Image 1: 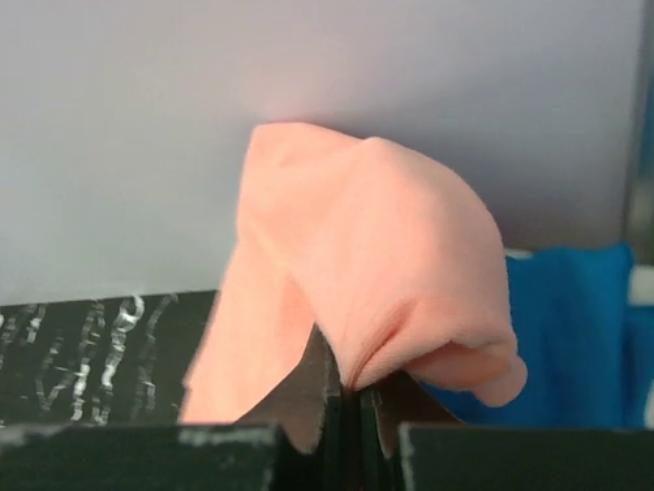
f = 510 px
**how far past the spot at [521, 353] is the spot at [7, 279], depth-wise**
30.4 cm

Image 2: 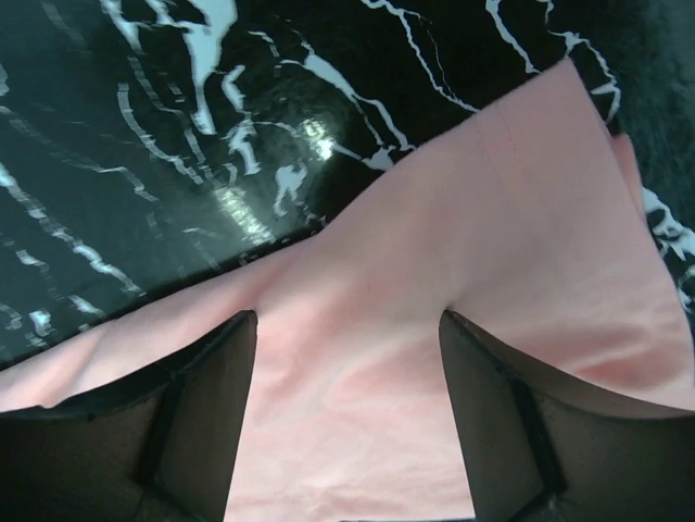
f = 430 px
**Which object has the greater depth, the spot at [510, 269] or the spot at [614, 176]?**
the spot at [510, 269]

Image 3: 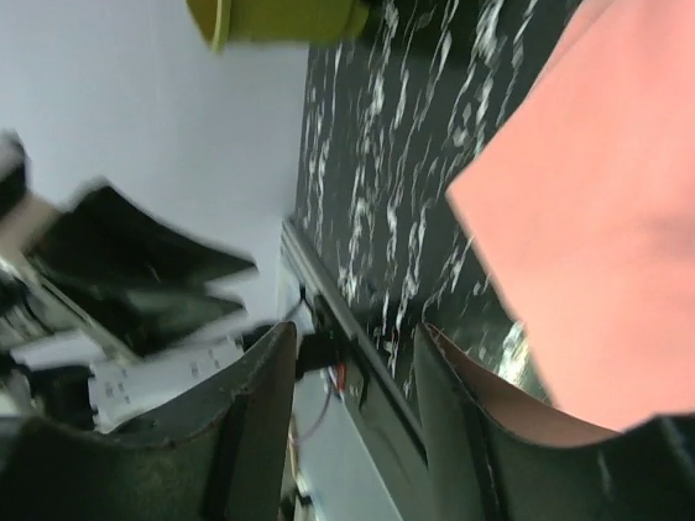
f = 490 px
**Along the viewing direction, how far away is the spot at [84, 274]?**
28.3 cm

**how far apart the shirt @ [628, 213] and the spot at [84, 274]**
29.9 cm

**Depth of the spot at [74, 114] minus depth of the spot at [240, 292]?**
-30.1 cm

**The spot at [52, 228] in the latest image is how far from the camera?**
29.1 cm

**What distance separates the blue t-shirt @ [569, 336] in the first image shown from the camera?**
20.8 cm

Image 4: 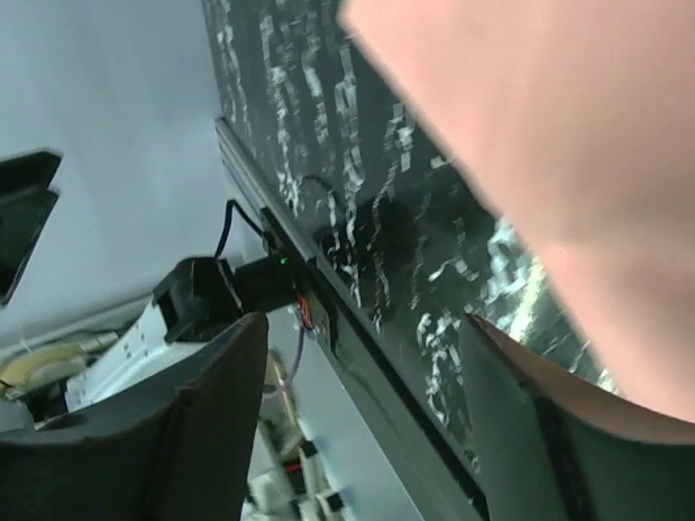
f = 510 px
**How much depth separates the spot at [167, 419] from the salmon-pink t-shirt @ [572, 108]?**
4.9 cm

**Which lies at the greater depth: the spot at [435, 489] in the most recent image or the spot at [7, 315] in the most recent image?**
the spot at [7, 315] in the most recent image

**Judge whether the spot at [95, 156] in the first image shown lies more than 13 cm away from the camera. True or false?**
true

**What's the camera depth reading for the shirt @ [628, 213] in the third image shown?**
24.0 cm

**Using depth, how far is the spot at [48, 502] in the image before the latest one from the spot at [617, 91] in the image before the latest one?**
28.0 cm

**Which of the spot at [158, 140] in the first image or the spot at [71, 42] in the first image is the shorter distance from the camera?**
the spot at [71, 42] in the first image

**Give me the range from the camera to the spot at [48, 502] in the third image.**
3.8 cm

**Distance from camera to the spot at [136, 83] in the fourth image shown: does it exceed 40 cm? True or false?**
true

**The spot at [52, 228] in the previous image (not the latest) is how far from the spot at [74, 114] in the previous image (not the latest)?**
50.7 cm

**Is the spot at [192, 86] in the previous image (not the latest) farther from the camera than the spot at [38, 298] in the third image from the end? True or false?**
true

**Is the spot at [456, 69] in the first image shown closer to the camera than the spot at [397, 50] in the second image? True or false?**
false

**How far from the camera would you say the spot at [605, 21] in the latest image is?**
10.9 cm

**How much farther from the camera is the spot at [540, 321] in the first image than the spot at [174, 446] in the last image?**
13.8 cm

